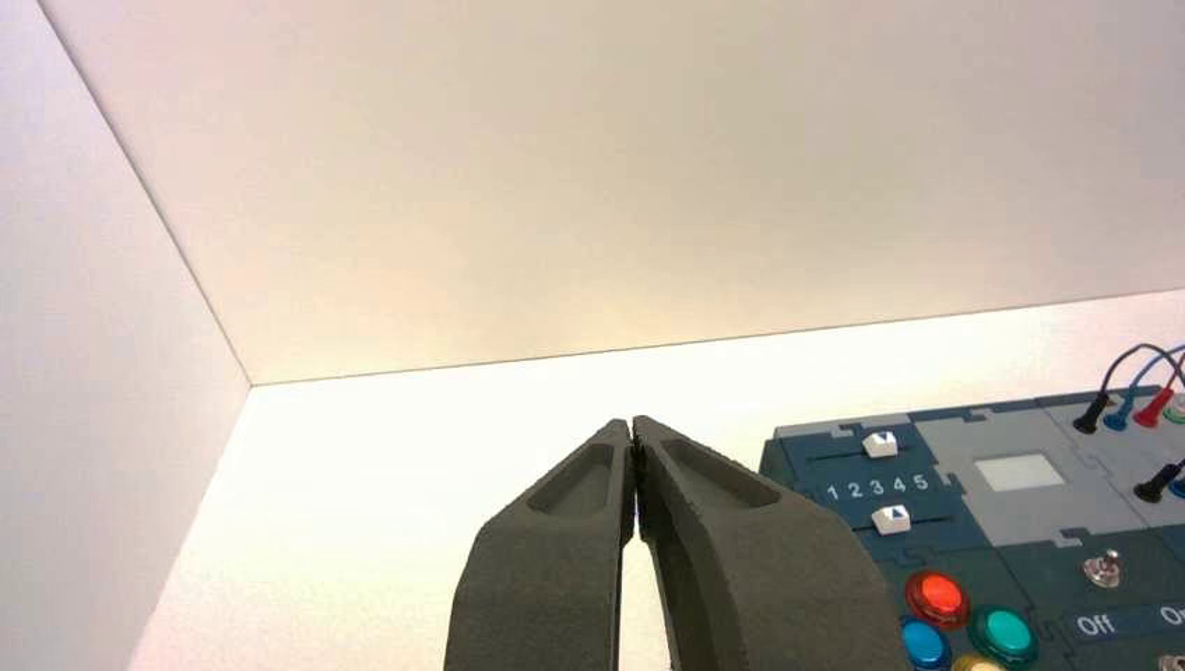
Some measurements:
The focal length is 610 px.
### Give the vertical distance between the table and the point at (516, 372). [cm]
0.0cm

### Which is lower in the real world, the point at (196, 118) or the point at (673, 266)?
the point at (673, 266)

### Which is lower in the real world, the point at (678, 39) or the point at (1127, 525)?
the point at (1127, 525)

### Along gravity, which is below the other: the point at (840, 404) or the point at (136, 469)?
the point at (840, 404)

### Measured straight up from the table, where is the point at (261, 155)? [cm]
23.7cm

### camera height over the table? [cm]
43.4cm

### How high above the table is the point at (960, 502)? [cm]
8.8cm

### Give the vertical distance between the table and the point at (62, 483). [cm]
12.4cm

